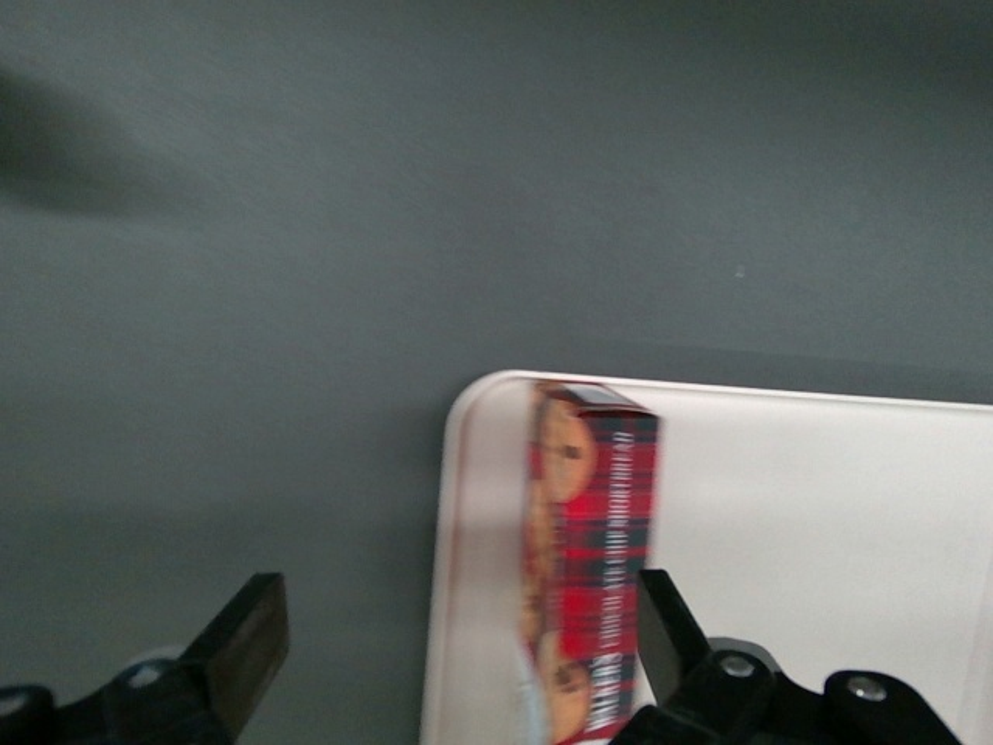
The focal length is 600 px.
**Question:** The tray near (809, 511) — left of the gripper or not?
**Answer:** no

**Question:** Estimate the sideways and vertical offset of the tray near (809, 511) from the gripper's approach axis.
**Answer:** It's 7.1 in right and 1.7 in down.

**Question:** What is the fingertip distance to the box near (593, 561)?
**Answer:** Distance is 2.7 in.

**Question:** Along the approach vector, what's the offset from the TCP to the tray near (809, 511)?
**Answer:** Approx. 6.0 in.

